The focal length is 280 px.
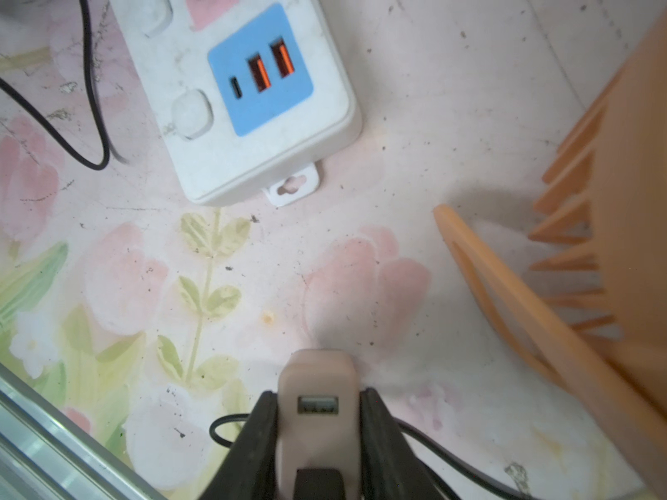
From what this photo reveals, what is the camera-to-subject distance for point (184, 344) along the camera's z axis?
0.499 feet

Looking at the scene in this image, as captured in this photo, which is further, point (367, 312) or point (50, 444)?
point (50, 444)

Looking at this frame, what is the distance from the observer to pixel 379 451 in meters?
0.07

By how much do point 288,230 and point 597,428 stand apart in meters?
0.15

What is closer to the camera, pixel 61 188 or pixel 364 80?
pixel 364 80

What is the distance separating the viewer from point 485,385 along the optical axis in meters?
0.13

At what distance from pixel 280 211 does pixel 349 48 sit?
75 millimetres

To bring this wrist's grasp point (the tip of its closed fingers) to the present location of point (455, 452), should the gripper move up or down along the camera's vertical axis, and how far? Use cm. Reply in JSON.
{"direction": "down", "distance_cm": 3.7}

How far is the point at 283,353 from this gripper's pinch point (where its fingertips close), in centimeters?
5.1

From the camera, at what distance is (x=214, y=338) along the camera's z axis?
5.85 inches

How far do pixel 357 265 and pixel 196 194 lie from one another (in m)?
0.08

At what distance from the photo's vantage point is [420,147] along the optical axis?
0.12 meters

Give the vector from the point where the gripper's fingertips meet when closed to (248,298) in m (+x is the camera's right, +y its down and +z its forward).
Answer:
(-0.039, -0.026, 0.048)

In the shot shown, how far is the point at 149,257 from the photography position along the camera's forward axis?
151 millimetres

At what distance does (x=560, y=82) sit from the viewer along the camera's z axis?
11.3 centimetres

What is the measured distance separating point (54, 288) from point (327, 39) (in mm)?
208

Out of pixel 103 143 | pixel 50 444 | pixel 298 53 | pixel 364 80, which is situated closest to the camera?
pixel 298 53

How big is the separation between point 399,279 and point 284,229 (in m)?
0.06

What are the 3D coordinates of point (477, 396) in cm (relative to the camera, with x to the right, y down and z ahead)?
(6.3, 6.0, 12.9)

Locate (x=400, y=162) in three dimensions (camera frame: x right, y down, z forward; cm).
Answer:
(2.9, -3.6, 12.5)

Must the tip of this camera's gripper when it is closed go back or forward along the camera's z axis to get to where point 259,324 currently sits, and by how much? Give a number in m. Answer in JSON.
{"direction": "forward", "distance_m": 0.048}

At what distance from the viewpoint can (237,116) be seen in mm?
107

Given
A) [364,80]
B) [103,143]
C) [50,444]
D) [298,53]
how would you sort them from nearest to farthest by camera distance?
[298,53]
[364,80]
[103,143]
[50,444]

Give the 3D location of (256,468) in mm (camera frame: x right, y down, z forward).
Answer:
(-18, 47, 65)

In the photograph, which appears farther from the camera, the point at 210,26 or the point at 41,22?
the point at 41,22

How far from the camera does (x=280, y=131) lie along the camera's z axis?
0.11 metres

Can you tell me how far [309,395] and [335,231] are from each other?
70 millimetres
